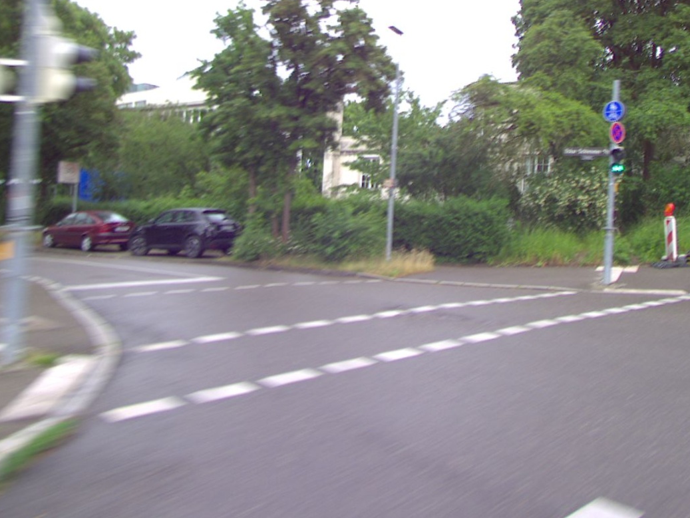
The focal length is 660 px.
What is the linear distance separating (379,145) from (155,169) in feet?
36.8

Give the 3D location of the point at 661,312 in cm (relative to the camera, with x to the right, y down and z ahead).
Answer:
(459, 73, 973)

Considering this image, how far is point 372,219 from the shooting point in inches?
793

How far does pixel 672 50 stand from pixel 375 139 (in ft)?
34.9

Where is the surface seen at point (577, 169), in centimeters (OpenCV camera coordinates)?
(679, -251, 1914)

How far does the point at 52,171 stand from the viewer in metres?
27.4

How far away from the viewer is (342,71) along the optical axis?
1806 cm

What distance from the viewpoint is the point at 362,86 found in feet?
51.3

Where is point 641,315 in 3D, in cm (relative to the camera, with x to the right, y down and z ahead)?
(414, 75, 938)

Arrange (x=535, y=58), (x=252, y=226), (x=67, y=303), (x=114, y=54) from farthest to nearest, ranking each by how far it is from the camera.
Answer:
(x=114, y=54)
(x=535, y=58)
(x=252, y=226)
(x=67, y=303)

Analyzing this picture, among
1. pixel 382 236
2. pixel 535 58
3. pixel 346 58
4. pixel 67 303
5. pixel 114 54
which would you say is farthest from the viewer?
pixel 114 54

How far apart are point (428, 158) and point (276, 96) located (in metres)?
5.01

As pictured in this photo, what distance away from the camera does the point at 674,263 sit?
1573 centimetres

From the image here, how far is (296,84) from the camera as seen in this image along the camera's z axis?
56.8ft

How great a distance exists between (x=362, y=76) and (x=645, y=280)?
303 inches

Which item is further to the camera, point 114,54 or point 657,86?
point 114,54

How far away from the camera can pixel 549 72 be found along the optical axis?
22798 millimetres

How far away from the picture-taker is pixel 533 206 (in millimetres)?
20898

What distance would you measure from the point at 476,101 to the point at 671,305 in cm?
1095

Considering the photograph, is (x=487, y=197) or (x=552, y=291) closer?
(x=552, y=291)

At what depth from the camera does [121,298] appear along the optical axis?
390 inches

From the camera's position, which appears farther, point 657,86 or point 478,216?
point 657,86

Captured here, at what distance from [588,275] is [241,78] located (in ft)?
34.6
